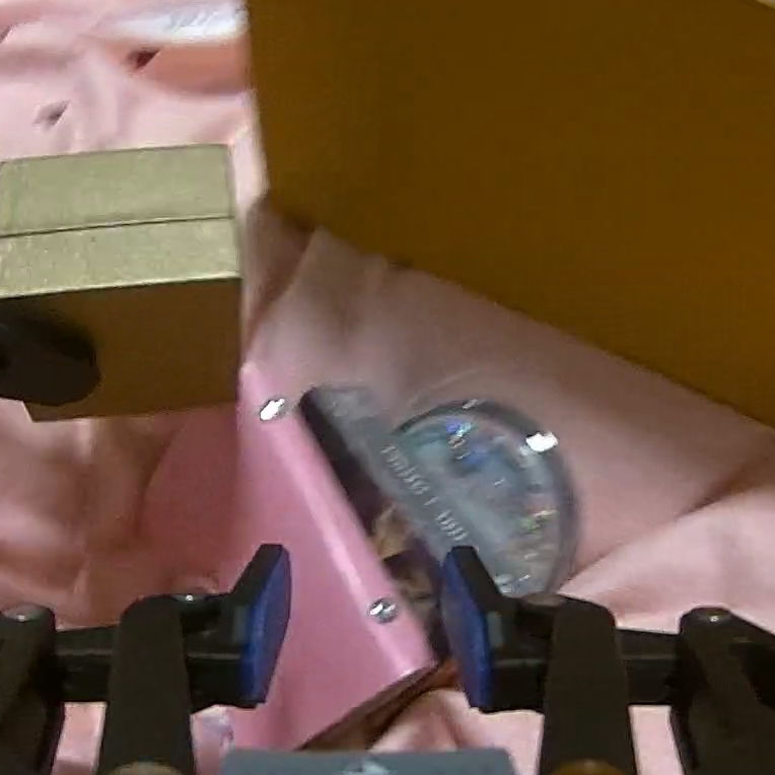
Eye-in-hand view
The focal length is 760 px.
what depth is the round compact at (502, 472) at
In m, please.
Looking through the camera, the round compact at (502, 472) is about 0.212 metres away.
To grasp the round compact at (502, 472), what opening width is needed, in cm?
The width across the round compact at (502, 472) works out to 3.3 centimetres.
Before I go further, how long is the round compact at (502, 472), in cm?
Judging from the image, the round compact at (502, 472) is about 6.0 centimetres long.
